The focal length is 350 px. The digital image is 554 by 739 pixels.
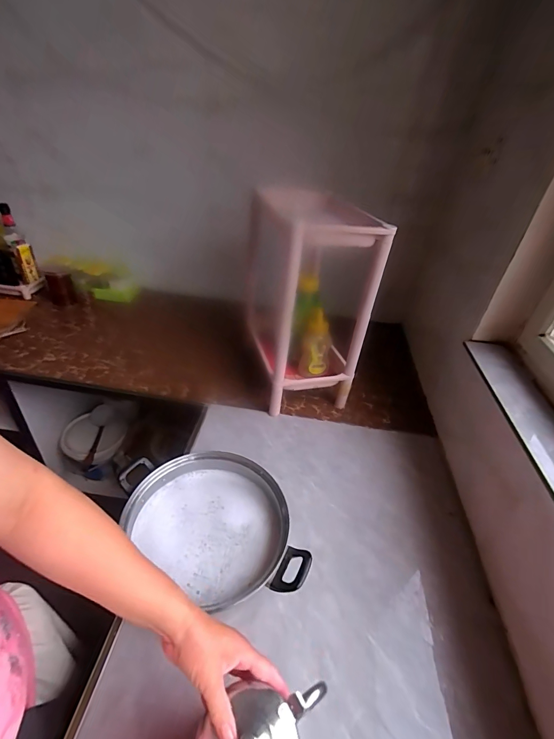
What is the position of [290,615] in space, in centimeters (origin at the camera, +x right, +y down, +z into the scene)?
(2.1, 38.5, 54.2)

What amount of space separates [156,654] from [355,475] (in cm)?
47.3

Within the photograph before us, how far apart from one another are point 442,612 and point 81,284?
1377 mm

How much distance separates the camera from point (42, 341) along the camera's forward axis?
1082mm

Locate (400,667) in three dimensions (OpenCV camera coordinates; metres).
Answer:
(0.179, 0.433, 0.503)

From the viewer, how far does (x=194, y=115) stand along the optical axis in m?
0.971

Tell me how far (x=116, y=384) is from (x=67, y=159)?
2.690ft

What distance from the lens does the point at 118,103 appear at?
1.028 m

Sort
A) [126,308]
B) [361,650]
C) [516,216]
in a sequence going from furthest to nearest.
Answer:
[126,308], [516,216], [361,650]

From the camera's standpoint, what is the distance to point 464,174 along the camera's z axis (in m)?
1.019

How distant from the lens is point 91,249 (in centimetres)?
132.6

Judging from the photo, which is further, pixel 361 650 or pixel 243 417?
pixel 243 417

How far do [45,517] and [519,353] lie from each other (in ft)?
2.869

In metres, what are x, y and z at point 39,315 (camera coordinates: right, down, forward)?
(-0.828, -0.189, 1.205)

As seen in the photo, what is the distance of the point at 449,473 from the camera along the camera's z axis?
2.620ft

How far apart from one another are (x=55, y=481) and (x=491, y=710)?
0.636 m

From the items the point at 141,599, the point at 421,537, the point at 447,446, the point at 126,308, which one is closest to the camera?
the point at 141,599

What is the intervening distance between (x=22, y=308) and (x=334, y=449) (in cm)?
118.3

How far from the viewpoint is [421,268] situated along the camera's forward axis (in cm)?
135.7

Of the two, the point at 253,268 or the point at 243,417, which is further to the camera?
the point at 253,268

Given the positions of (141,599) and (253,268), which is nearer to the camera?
(141,599)

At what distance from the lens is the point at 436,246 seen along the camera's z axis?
4.171 feet

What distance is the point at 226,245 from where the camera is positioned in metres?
1.143
